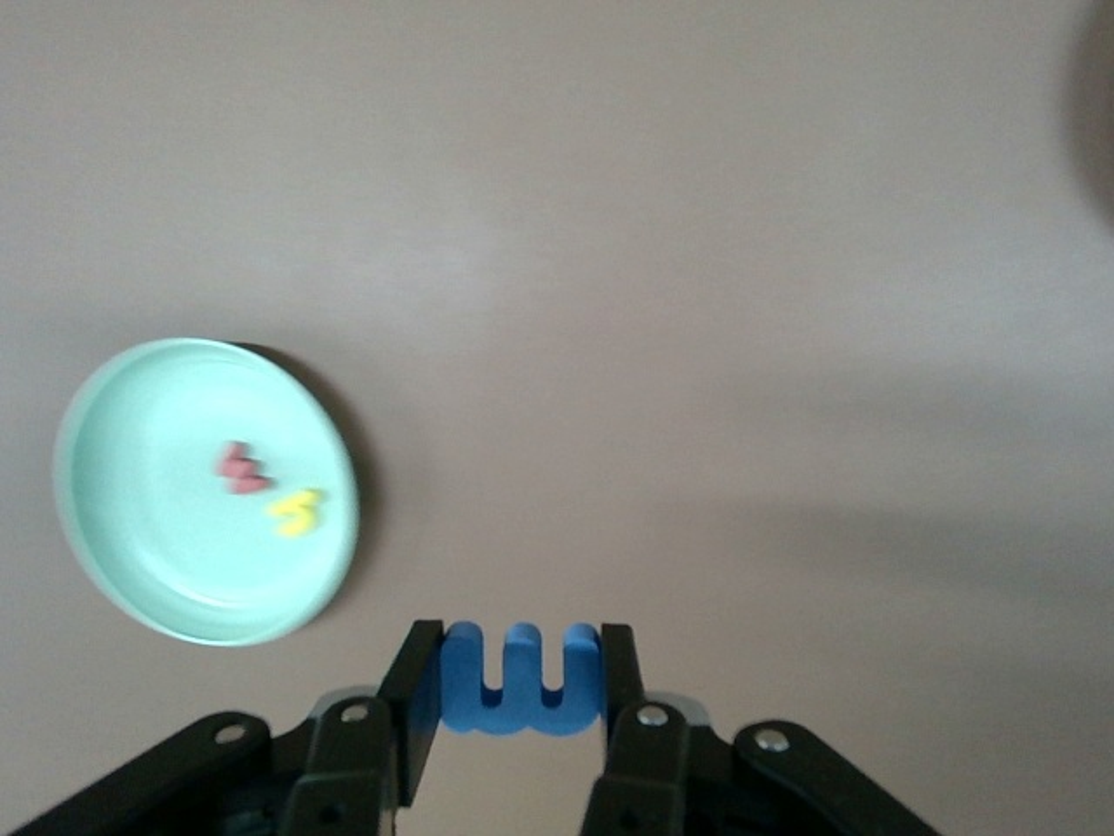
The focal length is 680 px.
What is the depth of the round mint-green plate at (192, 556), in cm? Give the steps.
Actual size ≈ 19.8 cm
Opposite edges: (195, 641), (218, 342)
Size in pixels = sqrt((218 - 195)^2 + (641 - 342)^2) = 300 px
Distance = focal length * actual size / size in pixels = 680 * 19.8 / 300 = 44.9 cm
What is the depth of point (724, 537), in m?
0.41
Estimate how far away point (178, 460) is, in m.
0.45
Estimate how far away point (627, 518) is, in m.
0.42
